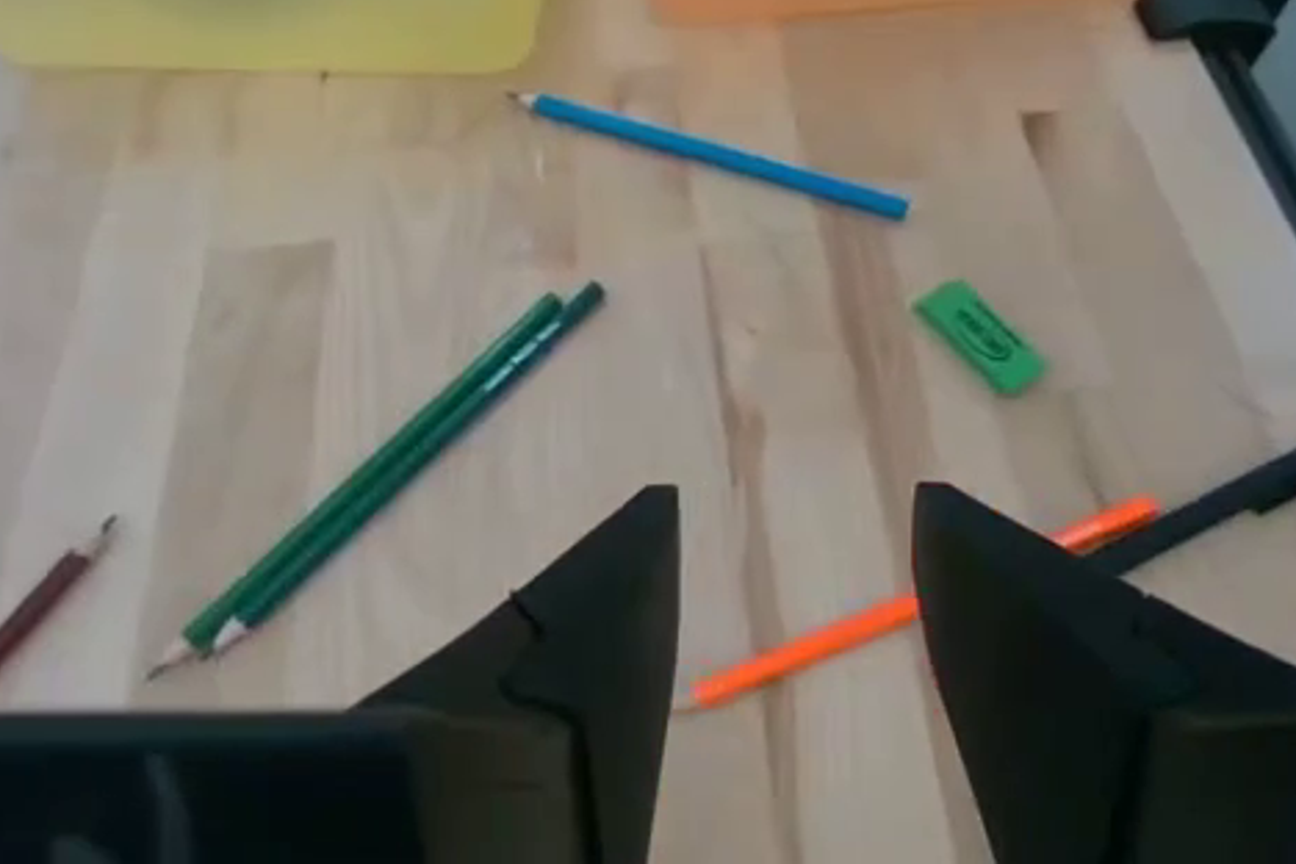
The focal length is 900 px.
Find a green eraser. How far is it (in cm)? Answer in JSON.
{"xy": [976, 336], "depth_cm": 32.0}
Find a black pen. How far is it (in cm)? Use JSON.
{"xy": [1239, 491], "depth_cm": 28.9}
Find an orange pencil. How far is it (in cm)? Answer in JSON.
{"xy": [893, 613], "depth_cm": 27.3}
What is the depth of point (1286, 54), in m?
1.588
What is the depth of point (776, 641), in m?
0.272
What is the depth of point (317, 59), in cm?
38.1
